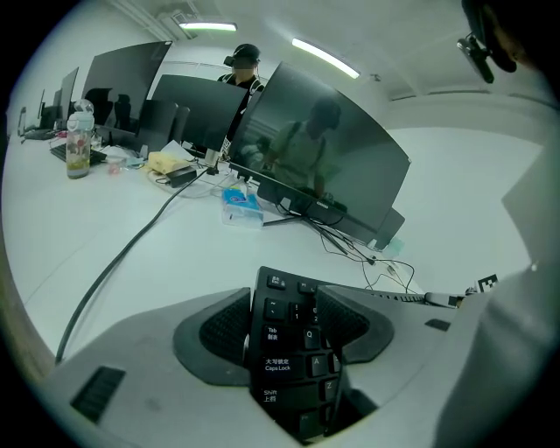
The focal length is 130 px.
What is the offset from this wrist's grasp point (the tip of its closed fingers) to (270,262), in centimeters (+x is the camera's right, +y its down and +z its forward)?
(-2.9, 2.6, 14.4)

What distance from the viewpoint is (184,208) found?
262mm

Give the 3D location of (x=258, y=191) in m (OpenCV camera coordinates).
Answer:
(-0.088, -0.119, 0.493)

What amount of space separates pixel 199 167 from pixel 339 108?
59.9cm

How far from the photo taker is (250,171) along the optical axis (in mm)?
338

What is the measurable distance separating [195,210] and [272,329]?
0.301 m

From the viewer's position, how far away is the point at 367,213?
44.1 centimetres

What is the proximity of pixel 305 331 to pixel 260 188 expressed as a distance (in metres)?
0.470

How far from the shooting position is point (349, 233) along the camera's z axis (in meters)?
0.604

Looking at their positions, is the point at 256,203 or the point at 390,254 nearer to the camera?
the point at 256,203

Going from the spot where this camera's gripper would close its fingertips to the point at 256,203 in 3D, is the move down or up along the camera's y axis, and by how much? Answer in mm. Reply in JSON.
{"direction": "up", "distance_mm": 101}

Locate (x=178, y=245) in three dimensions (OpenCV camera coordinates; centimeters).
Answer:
(-16.8, 3.8, 18.3)

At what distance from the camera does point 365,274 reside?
0.373 m

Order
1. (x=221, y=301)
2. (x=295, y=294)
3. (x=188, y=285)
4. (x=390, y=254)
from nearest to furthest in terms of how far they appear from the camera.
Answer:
1. (x=221, y=301)
2. (x=295, y=294)
3. (x=188, y=285)
4. (x=390, y=254)

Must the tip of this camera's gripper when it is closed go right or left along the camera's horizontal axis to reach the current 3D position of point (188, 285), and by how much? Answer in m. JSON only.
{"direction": "left", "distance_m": 0.130}

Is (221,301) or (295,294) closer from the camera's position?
(221,301)

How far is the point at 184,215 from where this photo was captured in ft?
0.805

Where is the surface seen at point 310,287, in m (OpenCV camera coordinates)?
(0.025, 0.056, 0.106)

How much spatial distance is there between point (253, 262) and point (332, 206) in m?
0.306

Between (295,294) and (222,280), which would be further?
(222,280)

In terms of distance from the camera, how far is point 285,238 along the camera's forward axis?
355mm

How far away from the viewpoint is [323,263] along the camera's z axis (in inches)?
12.87

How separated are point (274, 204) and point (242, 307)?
1.525 ft

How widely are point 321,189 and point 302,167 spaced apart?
0.292ft

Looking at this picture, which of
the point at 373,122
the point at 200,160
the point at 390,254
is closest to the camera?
the point at 373,122

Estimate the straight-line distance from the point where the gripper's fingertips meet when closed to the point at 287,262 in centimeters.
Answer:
16.7

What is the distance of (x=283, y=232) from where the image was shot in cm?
37.6
